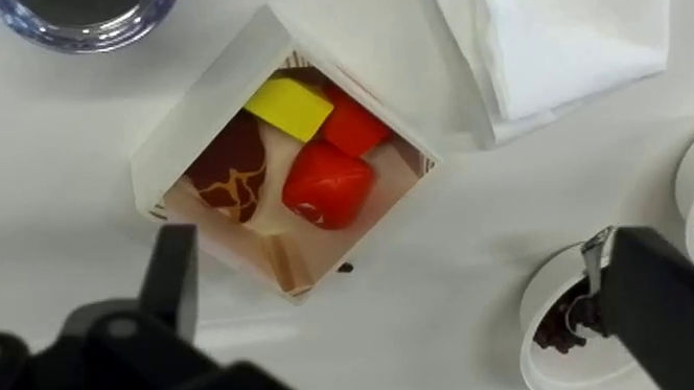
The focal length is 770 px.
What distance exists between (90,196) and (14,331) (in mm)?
122

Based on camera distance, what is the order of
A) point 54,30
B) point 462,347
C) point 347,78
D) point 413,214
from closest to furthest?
point 54,30
point 347,78
point 413,214
point 462,347

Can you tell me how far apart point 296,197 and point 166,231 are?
13.70 inches

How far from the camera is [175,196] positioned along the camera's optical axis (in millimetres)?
473

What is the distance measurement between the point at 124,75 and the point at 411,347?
0.335 meters

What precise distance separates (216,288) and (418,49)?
0.715 feet

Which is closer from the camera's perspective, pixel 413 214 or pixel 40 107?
pixel 40 107

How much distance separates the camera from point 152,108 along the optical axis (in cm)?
45.9

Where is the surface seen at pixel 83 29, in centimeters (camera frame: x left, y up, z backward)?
(11.4, 7.1, -31.8)

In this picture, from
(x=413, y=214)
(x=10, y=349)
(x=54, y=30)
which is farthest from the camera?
(x=413, y=214)

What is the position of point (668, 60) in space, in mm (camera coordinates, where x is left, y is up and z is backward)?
(-221, 95, -563)

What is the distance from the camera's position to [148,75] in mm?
447

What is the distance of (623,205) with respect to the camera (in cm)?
62.8

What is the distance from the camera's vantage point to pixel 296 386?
626 mm

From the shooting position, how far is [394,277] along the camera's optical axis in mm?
596

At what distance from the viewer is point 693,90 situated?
586 millimetres

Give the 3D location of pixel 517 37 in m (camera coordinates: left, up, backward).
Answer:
(-0.103, 0.097, -0.483)

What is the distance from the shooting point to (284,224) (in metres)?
0.534

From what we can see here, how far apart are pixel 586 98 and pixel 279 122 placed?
221mm

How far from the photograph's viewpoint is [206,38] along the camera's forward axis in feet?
1.466

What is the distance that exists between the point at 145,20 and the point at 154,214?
0.459ft

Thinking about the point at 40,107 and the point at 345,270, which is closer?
the point at 40,107

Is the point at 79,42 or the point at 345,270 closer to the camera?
the point at 79,42
